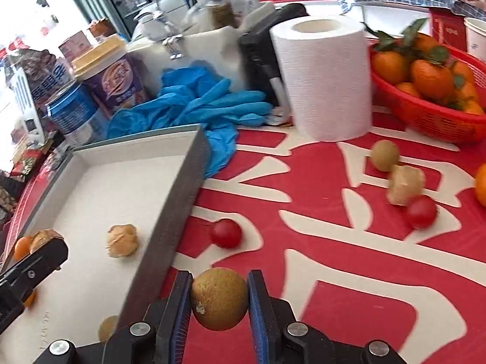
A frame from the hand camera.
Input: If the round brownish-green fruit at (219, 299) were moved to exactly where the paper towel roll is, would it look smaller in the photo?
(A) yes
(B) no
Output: A
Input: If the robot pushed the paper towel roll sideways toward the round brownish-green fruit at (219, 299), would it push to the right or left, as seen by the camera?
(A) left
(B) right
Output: A
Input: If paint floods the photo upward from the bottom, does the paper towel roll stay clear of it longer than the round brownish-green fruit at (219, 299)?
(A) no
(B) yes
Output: B
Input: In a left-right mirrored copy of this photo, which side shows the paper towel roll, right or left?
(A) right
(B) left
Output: B
